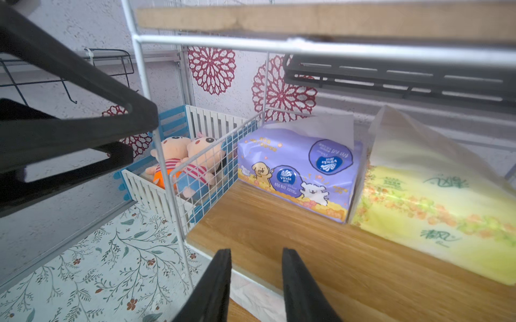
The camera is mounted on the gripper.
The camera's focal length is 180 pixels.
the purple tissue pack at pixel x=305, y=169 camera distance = 191 millimeters.
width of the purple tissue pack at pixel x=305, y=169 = 76 millimeters.
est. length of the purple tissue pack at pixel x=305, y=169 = 134 millimeters.
